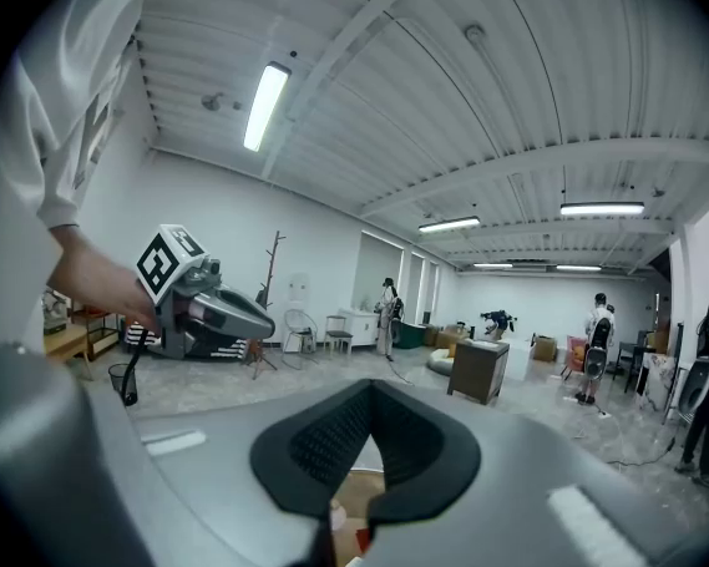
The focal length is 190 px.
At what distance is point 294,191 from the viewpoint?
3.017m

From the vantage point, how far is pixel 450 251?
199.36 inches

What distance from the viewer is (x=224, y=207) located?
2.605 metres

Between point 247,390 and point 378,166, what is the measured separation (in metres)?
3.168

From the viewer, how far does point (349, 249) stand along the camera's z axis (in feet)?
12.797

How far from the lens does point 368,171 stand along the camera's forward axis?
254.2 cm

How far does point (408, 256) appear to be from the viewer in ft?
16.064

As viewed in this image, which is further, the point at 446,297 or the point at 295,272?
the point at 446,297

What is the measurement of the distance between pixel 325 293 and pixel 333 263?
1.985ft

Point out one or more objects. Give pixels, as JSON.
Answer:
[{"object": "tan wall", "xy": [356, 490]}]

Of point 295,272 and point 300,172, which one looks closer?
point 300,172

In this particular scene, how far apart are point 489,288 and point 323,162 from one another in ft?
18.339

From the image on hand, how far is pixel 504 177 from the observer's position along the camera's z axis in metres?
1.833

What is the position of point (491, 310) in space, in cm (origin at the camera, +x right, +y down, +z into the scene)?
(419.4, 83.1, 484.8)

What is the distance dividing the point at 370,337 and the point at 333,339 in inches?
31.74

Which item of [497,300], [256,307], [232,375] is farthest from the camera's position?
[497,300]

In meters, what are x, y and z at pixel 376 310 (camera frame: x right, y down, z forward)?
(0.453, 0.559, 3.759)

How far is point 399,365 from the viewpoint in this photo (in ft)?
10.002
